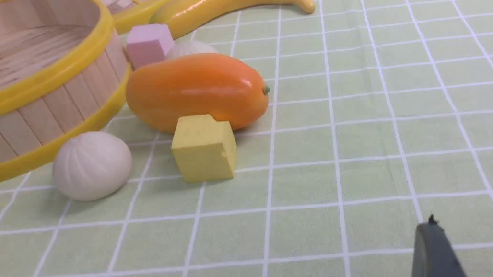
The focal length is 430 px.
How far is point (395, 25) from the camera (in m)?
0.447
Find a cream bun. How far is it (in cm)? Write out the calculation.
Position in the image: (92, 165)
Edges: (90, 131), (94, 199)
Size in the image = √((94 − 90)² + (199 − 131)²) = 68 px
Actual size ≈ 4.8 cm
Distance from the camera = focal length × actual size ÷ size in the image = 430 × 4.8 ÷ 68 = 30.4 cm
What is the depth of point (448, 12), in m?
0.452
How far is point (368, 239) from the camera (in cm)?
26.0
